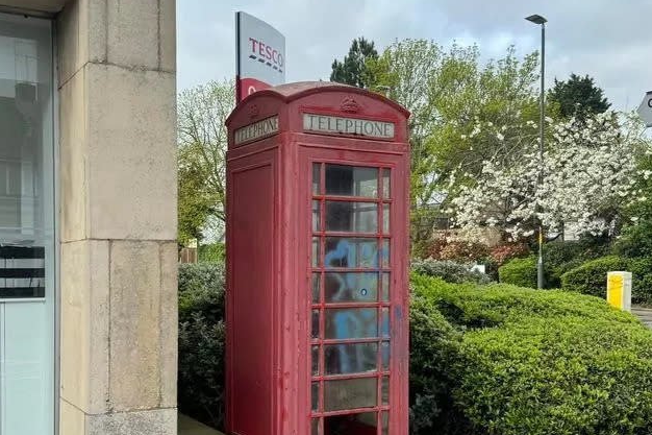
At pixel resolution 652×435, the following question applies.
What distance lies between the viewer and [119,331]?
12.6 ft

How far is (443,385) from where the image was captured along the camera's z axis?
6.06 metres

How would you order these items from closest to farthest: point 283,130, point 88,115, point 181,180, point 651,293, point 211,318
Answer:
point 88,115 < point 283,130 < point 211,318 < point 651,293 < point 181,180

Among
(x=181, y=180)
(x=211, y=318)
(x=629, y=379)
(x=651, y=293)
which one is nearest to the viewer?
(x=629, y=379)

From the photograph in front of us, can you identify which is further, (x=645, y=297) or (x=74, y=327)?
(x=645, y=297)

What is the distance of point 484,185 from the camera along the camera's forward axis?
90.8ft

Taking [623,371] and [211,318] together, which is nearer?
[623,371]

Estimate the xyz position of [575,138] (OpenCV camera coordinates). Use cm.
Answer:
(964, -306, 2795)

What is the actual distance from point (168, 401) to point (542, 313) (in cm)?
456

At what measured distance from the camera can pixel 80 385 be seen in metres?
3.84

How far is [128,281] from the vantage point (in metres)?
3.86

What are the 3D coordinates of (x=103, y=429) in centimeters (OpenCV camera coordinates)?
(-116, 110, 379)

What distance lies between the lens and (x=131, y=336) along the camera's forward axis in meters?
3.87

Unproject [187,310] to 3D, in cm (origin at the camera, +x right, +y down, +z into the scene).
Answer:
(-132, 88, 690)

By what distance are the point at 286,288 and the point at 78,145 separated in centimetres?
155

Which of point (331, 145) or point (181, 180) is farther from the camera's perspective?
point (181, 180)

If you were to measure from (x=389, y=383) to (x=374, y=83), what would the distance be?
28555 mm

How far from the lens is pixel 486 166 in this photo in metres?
27.3

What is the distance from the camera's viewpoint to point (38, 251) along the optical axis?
4.27 metres

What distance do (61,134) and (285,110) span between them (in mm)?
1356

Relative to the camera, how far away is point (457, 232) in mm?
29333

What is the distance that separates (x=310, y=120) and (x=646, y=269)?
21.9m

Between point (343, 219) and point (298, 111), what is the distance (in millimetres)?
766
